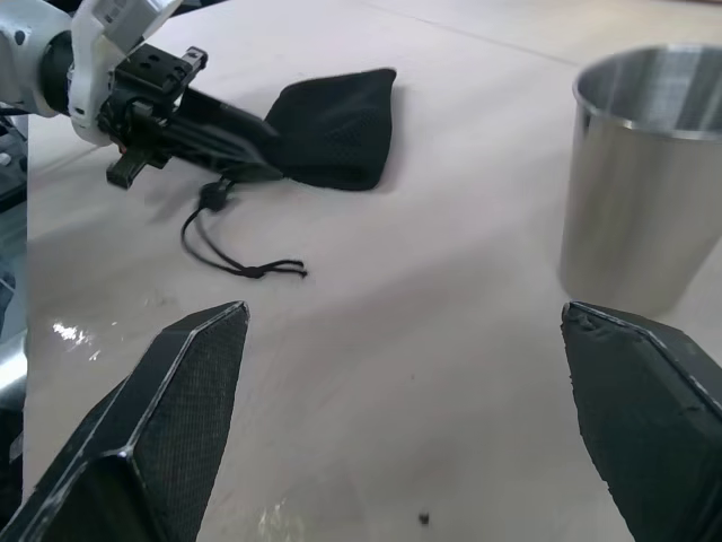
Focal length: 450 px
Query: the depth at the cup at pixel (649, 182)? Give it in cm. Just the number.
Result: 13.9
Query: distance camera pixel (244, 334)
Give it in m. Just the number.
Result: 0.102
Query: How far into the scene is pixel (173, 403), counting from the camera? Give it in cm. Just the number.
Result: 6.5
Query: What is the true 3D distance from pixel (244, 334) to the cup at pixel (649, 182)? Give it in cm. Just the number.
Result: 13.1
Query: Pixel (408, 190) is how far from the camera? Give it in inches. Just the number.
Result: 10.2
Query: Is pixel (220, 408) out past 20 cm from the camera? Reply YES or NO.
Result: NO
